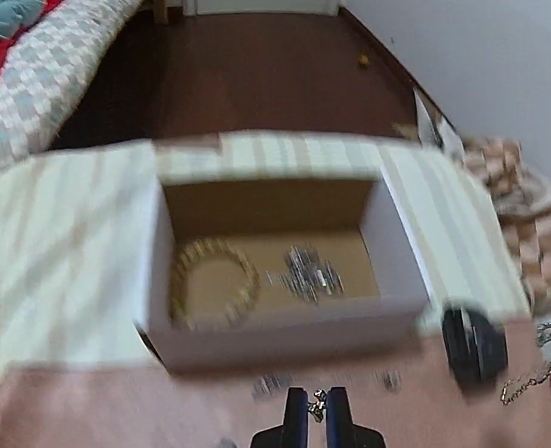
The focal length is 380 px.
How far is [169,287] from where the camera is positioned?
11.33 inches

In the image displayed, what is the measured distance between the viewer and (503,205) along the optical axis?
0.697 meters

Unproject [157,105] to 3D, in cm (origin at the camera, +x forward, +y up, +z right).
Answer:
(131.1, 45.8, -44.0)

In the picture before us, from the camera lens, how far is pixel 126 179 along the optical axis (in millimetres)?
368

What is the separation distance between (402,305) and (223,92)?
1.327m

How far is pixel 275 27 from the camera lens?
191.3 cm

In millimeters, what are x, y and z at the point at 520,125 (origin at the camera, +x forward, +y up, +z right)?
(883, 319, 678)

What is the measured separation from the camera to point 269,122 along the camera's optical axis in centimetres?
126.4

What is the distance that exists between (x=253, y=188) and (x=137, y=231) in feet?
0.382

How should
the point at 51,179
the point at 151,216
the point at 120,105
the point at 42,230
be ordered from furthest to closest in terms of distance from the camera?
the point at 120,105 → the point at 51,179 → the point at 42,230 → the point at 151,216

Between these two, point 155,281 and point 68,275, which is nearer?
point 155,281

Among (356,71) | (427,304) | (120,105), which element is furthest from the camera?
(356,71)

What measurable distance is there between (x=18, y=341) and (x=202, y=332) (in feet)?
0.588

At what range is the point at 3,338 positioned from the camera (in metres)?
0.248

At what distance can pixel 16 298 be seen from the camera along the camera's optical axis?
0.891 feet

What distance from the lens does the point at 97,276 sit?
0.961 ft

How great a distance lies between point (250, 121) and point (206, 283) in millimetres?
1046

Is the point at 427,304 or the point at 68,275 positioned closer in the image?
the point at 427,304

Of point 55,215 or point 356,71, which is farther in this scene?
point 356,71

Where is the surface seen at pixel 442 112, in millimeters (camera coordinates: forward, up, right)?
(1286, 451, 613)

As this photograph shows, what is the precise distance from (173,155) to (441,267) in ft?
0.978

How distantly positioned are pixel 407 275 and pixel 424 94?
1.381 metres

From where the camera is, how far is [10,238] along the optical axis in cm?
31.7
